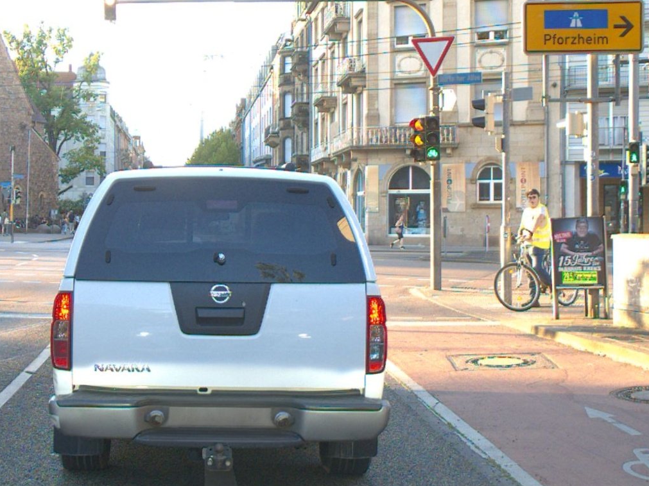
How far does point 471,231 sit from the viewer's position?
5043 cm

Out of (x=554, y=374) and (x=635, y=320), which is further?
(x=635, y=320)

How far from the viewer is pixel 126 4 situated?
70.7 ft

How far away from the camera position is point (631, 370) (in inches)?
393

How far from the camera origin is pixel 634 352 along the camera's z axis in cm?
1048

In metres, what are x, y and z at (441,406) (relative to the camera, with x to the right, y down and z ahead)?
(0.95, 1.27, 8.62)

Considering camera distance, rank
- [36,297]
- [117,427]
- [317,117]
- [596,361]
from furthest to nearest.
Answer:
1. [317,117]
2. [36,297]
3. [596,361]
4. [117,427]

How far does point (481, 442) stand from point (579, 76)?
1738 inches

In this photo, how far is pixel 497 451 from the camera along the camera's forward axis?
7.15m

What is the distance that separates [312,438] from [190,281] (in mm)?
975

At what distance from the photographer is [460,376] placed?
9.91 metres

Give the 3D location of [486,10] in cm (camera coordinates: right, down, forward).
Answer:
(770, -1062, 5019)

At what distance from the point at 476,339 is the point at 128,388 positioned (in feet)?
24.8

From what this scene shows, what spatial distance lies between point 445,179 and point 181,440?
46.1 m

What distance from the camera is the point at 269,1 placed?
20.7 m

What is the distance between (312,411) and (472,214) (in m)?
45.8

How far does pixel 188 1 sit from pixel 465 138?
3086 cm

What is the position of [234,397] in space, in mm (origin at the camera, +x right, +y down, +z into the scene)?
(-459, 749, 5281)

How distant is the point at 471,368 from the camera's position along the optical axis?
34.0 ft

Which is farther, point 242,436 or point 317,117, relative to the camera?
point 317,117

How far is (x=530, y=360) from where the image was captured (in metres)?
10.7

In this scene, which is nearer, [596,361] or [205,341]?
[205,341]

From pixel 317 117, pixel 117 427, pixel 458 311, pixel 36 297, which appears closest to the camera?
pixel 117 427
